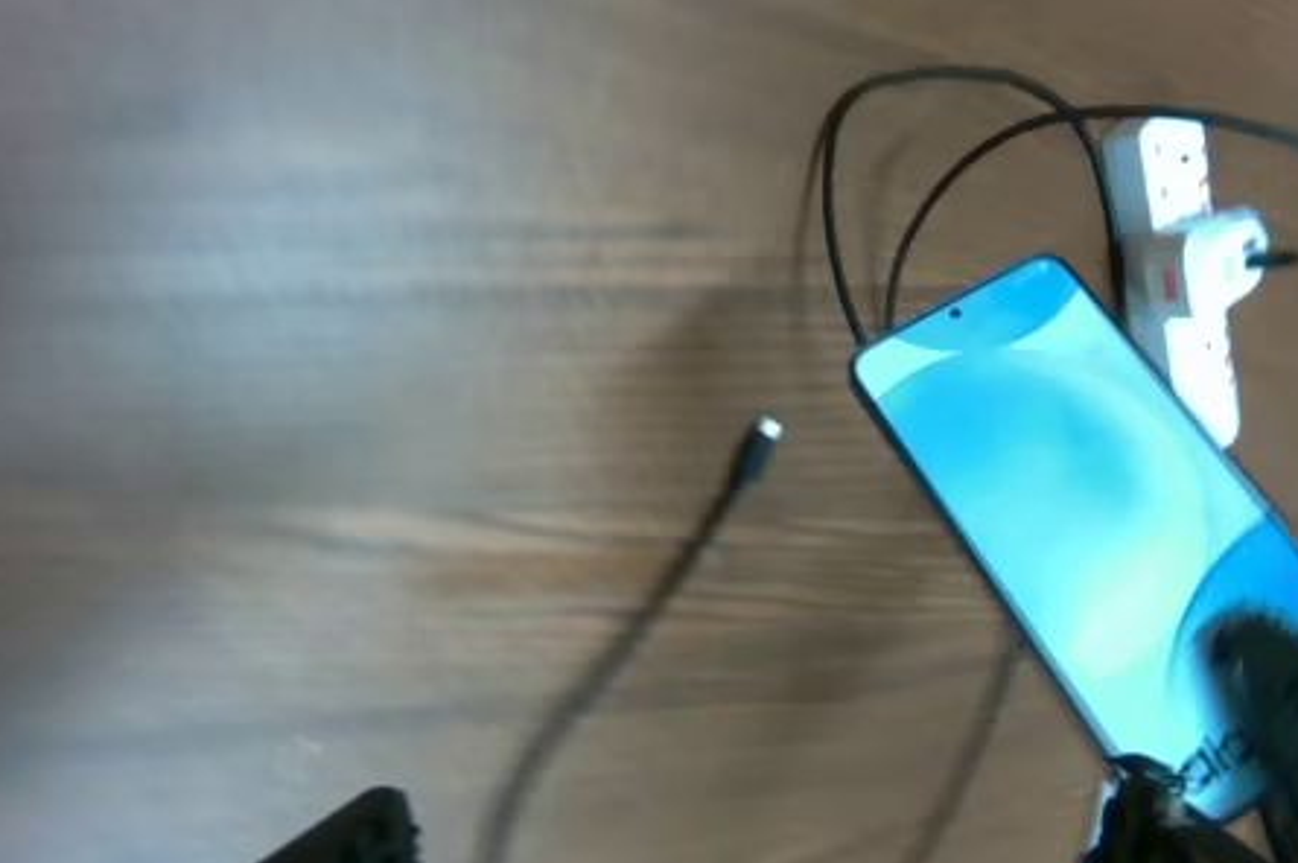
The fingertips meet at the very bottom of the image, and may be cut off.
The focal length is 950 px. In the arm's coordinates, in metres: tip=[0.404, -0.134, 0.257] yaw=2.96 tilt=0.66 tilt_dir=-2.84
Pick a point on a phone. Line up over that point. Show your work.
Phone: at (1127, 540)
Going straight down, the gripper lands at: (273, 491)
Error right in the image ≈ 0.177 m
Error up in the image ≈ -0.001 m
Image right, in the arm's axes = (cos(yaw), sin(yaw)) = (cos(2.96), sin(2.96)) = (-0.984, 0.181)
Image up, in the arm's axes = (-sin(yaw), cos(yaw)) = (-0.181, -0.984)
Move = error right × image right + error up × image up = 0.177 × (-0.984, 0.181) + (-0.001) × (-0.181, -0.984) = (-0.174, 0.033) m
New position = tip + move = (0.404, -0.134) + (-0.174, 0.033) = (0.230, -0.101) m
Distance to move = √((-0.174)² + 0.033²) = 0.177 m
Lined up before the move (within 0.02 m)? 0.177 ≥ 0.02, so no
